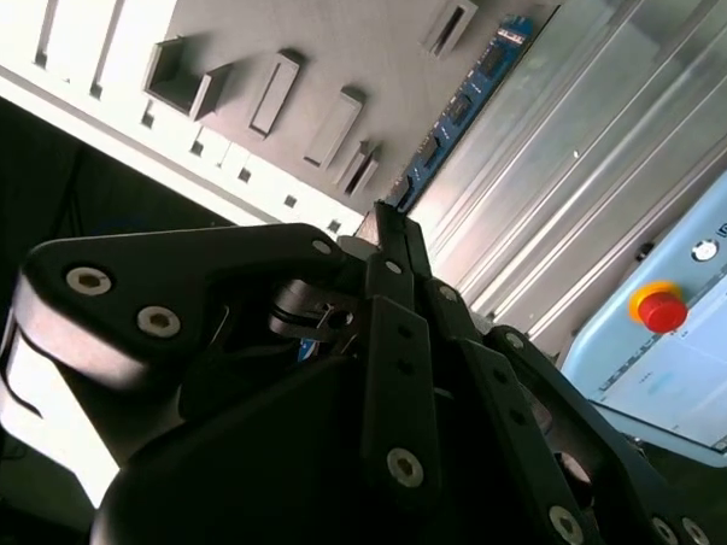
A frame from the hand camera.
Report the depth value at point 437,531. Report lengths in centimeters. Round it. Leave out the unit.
7
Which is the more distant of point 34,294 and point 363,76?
point 363,76
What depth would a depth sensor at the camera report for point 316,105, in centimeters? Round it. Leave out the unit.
33
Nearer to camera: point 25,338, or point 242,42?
point 25,338
